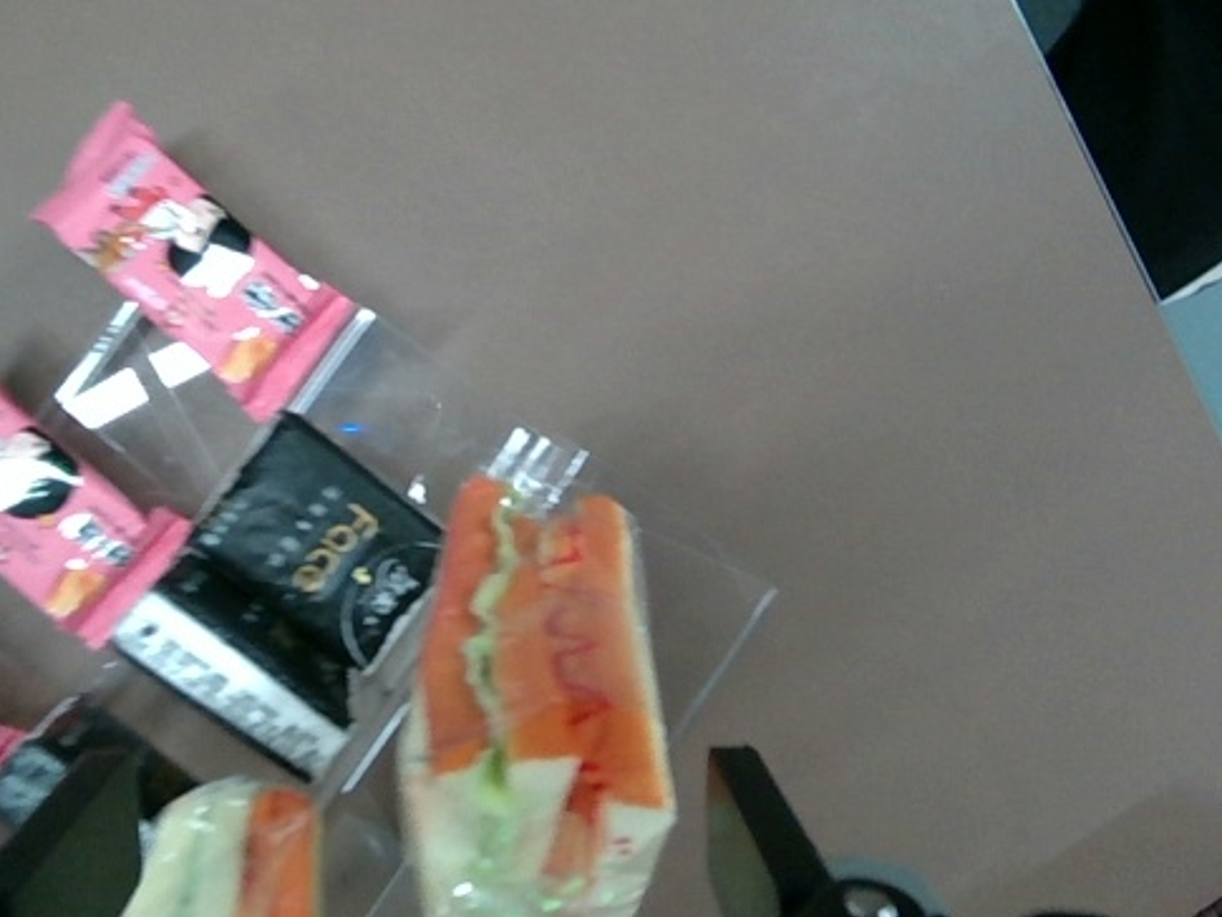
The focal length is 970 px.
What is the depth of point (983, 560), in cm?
45.4
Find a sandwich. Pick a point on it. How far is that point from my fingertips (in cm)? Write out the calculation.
Where the fingertips would meet: pixel (431, 758), depth: about 15.5 cm
Sandwich: pixel (540, 802), depth: about 18.1 cm
Forward = object depth - fingertip depth = 18.1 - 15.5 = 2.6 cm
Right of the fingertips: about 1.9 cm
Down from the fingertips: about 1.7 cm
Distance = sqrt(forward^2 + right^2 + down^2) = sqrt(2.6^2 + 1.9^2 + 1.7^2) = 3.6 cm
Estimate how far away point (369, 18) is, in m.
0.426
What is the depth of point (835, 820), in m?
0.448
